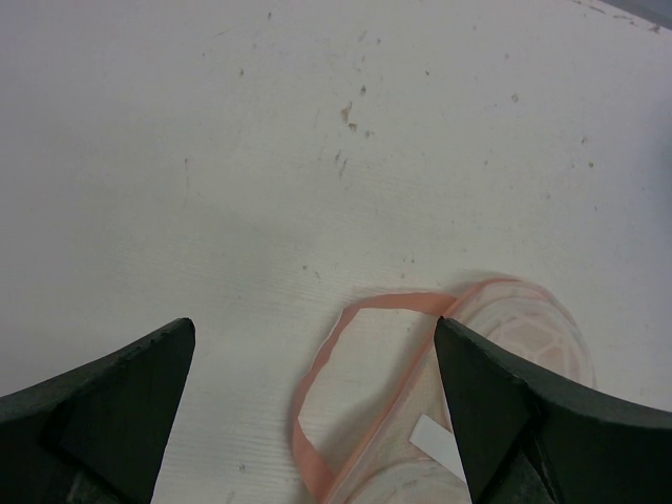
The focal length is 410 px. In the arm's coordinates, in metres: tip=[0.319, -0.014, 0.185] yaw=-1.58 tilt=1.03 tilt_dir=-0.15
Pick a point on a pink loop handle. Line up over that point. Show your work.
Pink loop handle: at (431, 303)
Spot straight below the gripper: (275, 324)
Error right in the image ≈ 0.132 m
Error up in the image ≈ 0.018 m
Image right, in the arm's axes = (cos(yaw), sin(yaw)) = (cos(-1.58), sin(-1.58)) = (-0.009, -1.000)
Image up, in the arm's axes = (-sin(yaw), cos(yaw)) = (1.000, -0.009)
Move = error right * image right + error up * image up = 0.132 * (-0.009, -1.000) + 0.018 * (1.000, -0.009) = (0.017, -0.132) m
Target = tip + move = (0.319, -0.014) + (0.017, -0.132) = (0.336, -0.146) m
Distance to move = sqrt(0.017^2 + (-0.132)^2) = 0.133 m
Lined up before the move (within 0.02 m)? 0.133 >= 0.02, so no
